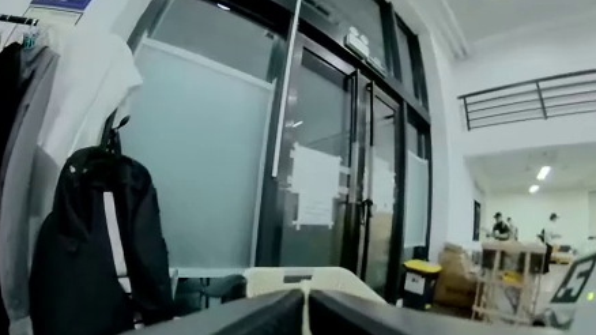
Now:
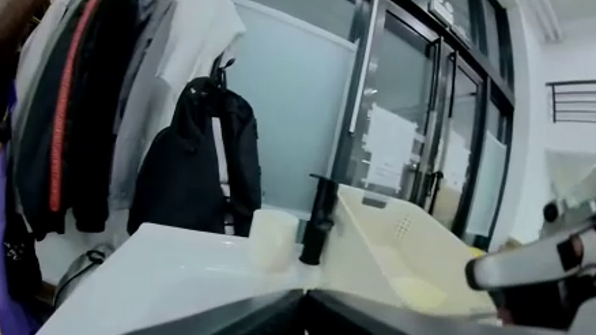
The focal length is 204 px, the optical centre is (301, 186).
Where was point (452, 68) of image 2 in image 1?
[369, 98]
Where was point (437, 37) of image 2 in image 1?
[354, 70]
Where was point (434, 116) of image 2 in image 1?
[357, 146]
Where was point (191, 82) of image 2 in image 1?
[71, 157]
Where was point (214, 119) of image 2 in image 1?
[106, 194]
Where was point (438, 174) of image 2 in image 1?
[368, 202]
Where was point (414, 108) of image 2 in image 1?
[336, 141]
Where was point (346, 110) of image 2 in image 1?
[267, 154]
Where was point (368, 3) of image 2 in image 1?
[284, 40]
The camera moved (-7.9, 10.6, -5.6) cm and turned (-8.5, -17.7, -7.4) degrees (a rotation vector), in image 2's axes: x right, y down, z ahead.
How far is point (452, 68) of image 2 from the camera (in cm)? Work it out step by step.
In image 1: (369, 98)
Lens distortion: too large to triangulate
Estimated depth ≈ 151.3 cm
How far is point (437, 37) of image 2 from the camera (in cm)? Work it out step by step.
In image 1: (354, 70)
Lens distortion: too large to triangulate
Estimated depth ≈ 145.4 cm
